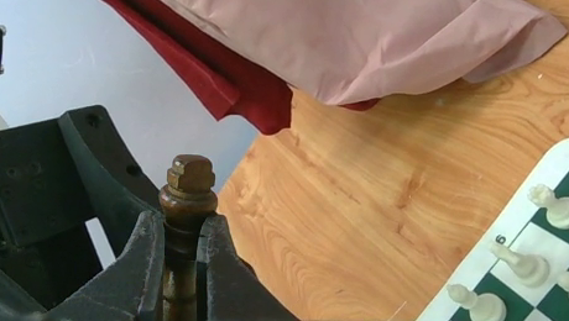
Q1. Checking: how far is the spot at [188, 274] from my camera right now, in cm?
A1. About 9.6 cm from the camera.

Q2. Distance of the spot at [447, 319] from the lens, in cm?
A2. Roughly 33.6 cm.

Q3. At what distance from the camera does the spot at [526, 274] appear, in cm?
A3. I'd estimate 30.1 cm.

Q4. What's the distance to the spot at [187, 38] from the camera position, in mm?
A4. 415 mm.

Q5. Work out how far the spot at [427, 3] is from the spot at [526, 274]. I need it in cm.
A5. I'd say 21.7 cm.

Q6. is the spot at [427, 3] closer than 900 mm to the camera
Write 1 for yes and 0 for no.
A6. 1

